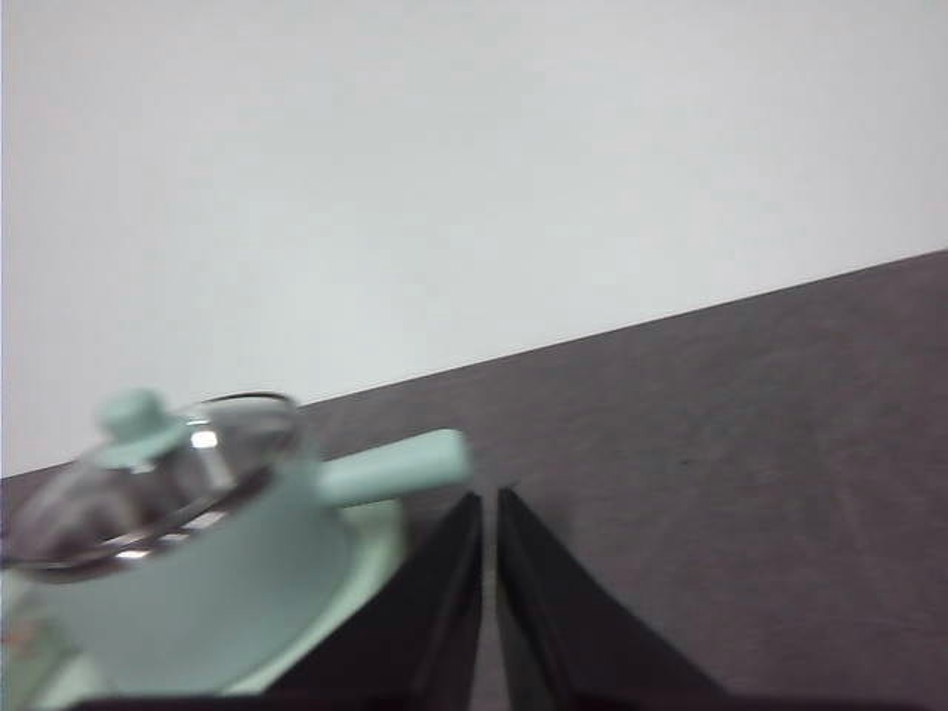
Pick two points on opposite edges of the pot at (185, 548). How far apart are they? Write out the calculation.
True span ≈ 15.3 cm
Opposite edges: (130, 392), (327, 603)
Span in the image = √((327 - 130)² + (603 - 392)²) = 289 px
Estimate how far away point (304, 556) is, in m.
0.350
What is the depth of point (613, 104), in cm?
68.0
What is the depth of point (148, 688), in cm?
32.3
